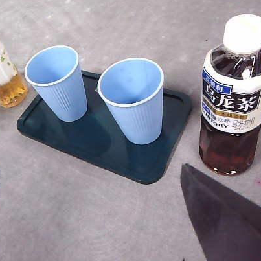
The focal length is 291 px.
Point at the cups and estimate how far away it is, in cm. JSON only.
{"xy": [57, 83], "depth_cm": 40.8}
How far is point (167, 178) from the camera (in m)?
0.391
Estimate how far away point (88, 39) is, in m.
0.620
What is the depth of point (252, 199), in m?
0.349
